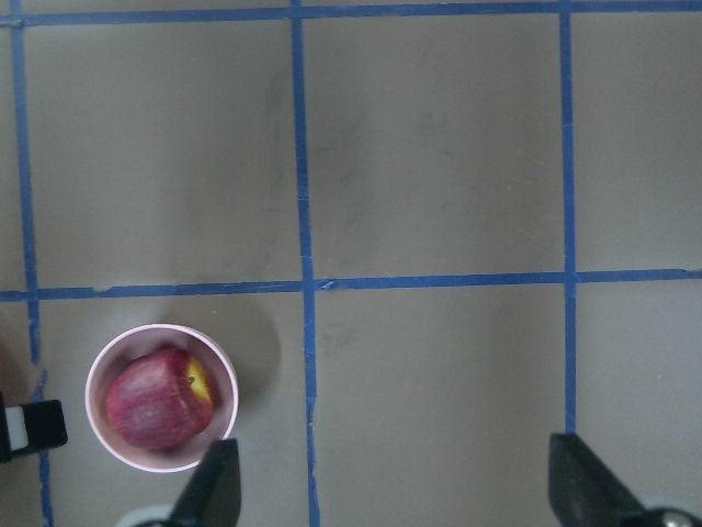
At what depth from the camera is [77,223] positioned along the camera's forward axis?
1.459 ft

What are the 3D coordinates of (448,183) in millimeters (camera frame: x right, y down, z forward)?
(84, -72, 450)

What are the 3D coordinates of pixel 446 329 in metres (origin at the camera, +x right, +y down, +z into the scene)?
(0.085, 0.058, 0.457)

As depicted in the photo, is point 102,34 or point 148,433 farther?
point 102,34

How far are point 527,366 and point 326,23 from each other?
35.1cm

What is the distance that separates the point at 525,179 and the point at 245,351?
293 millimetres

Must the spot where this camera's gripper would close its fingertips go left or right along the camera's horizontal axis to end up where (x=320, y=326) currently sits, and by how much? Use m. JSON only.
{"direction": "left", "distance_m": 0.040}

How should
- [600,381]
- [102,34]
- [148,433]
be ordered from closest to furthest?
[148,433], [102,34], [600,381]

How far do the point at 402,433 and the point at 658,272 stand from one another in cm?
27.4

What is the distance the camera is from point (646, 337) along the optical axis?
1.518 feet

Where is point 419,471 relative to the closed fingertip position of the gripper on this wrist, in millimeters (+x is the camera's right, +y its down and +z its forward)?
(49, 131, 305)

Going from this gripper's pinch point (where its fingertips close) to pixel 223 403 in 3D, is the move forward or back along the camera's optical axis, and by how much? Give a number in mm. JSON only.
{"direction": "forward", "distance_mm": 265}

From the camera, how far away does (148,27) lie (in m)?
0.435

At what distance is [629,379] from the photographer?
18.30 inches

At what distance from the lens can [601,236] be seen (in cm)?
45.6

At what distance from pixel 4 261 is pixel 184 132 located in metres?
0.195

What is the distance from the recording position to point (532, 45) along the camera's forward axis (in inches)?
17.46

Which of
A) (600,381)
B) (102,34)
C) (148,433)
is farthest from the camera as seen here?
(600,381)

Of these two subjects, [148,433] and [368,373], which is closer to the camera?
[148,433]

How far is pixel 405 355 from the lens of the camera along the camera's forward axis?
1.501ft

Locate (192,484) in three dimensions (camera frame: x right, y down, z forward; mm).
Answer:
(-38, 52, 121)

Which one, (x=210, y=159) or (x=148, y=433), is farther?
(x=210, y=159)

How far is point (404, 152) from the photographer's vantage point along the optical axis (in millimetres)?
447

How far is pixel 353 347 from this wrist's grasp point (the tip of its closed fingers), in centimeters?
29.7

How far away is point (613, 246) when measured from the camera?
0.457 meters

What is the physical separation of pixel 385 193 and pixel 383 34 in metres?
0.137

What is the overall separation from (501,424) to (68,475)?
0.397 metres
